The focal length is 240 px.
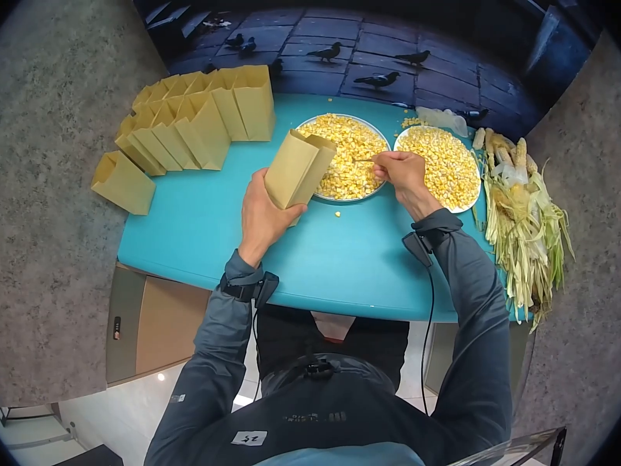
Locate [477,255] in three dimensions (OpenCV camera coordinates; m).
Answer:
(0.277, 0.037, 0.325)

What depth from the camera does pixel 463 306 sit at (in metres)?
0.334

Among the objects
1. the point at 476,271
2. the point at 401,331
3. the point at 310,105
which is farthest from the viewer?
the point at 401,331

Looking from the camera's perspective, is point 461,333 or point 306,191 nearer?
point 461,333

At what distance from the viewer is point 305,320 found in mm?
701

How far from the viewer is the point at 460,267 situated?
0.337m

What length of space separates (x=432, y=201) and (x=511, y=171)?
35.7cm

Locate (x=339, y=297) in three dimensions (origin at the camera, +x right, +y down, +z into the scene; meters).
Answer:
(0.058, 0.126, 0.457)

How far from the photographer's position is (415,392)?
1.005 meters

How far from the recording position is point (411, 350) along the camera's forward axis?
3.496 ft

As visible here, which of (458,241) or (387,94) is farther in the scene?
(387,94)

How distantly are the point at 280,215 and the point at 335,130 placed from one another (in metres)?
0.251

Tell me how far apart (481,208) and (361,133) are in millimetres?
362

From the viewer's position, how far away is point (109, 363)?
16.34 inches

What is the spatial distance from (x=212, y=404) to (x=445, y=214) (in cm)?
48.9

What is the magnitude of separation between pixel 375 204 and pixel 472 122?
0.448 m

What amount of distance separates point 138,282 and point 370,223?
0.686 meters

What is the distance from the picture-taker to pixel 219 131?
499 mm

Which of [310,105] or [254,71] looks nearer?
[254,71]

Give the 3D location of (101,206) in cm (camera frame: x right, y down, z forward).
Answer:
(-50.9, -6.5, 41.1)

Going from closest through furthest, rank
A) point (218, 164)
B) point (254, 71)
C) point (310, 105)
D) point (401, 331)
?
point (254, 71) → point (218, 164) → point (310, 105) → point (401, 331)

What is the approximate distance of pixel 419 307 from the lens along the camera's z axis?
0.443 m

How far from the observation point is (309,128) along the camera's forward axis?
21.78 inches
